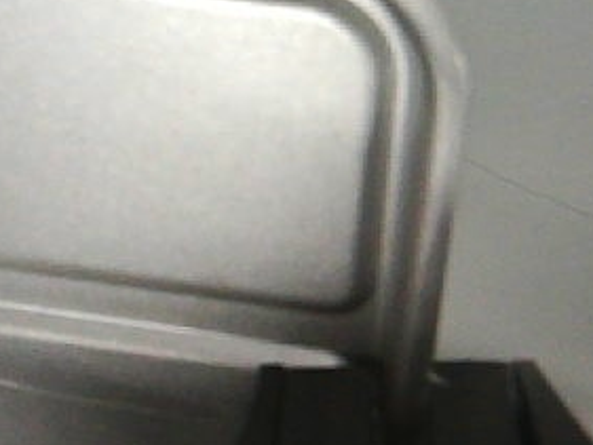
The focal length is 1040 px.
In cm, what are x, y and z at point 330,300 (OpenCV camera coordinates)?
(0.4, 0.9, 12.1)

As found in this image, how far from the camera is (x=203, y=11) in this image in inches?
4.66

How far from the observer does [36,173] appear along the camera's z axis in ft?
0.40

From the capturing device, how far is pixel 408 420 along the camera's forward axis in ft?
0.37

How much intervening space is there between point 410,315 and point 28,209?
0.148 feet

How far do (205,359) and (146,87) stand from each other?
3.4cm

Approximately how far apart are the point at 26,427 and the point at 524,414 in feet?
0.22

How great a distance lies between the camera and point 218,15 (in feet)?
0.39

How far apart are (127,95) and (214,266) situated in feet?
0.07

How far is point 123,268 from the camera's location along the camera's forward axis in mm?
121

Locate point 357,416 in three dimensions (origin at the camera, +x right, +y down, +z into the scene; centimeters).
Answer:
(0.6, 1.9, 10.3)

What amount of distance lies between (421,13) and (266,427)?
0.154 ft

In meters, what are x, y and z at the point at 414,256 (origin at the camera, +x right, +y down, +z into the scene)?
(0.014, 0.004, 0.119)

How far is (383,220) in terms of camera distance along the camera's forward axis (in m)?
0.12

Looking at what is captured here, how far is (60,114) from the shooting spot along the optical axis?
119mm

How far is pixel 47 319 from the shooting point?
0.418ft

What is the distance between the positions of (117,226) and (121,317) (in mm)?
12

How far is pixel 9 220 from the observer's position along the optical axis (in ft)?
0.40
